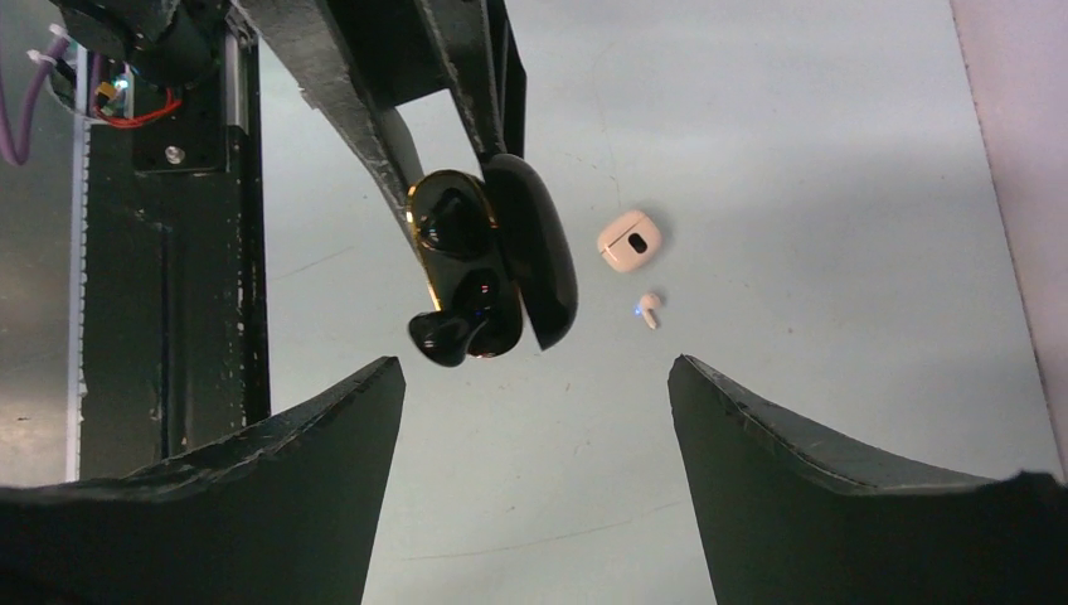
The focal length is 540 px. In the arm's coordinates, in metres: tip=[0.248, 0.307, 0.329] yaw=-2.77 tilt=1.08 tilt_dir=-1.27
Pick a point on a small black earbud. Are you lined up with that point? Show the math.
Small black earbud: at (454, 227)
Where the gripper would land if lowered vertically: (485, 396)
Gap right in the picture ≈ -0.024 m
Gap up in the picture ≈ 0.034 m
Picture right, in the arm's axes = (cos(yaw), sin(yaw)) = (cos(-2.77), sin(-2.77)) = (-0.932, -0.363)
Picture up, in the arm's axes = (-sin(yaw), cos(yaw)) = (0.363, -0.932)
Move = gap right · picture right + gap up · picture up = -0.024 · (-0.932, -0.363) + 0.034 · (0.363, -0.932) = (0.035, -0.023) m
New position = tip + move = (0.248, 0.307) + (0.035, -0.023) = (0.283, 0.284) m
Distance to move = √(0.035² + (-0.023)²) = 0.042 m
Lined up (within 0.02 m)? 0.042 ≥ 0.02, so no
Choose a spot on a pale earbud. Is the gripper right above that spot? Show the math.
Pale earbud: at (650, 301)
Where the gripper would land if lowered vertically: (485, 396)
Gap right in the picture ≈ 0.142 m
Gap up in the picture ≈ 0.083 m
Picture right, in the arm's axes = (cos(yaw), sin(yaw)) = (cos(-2.77), sin(-2.77)) = (-0.932, -0.363)
Picture up, in the arm's axes = (-sin(yaw), cos(yaw)) = (0.363, -0.932)
Move = gap right · picture right + gap up · picture up = 0.142 · (-0.932, -0.363) + 0.083 · (0.363, -0.932) = (-0.102, -0.129) m
New position = tip + move = (0.248, 0.307) + (-0.102, -0.129) = (0.146, 0.178) m
Distance to move = √((-0.102)² + (-0.129)²) = 0.164 m
Lined up (within 0.02 m)? 0.164 ≥ 0.02, so no
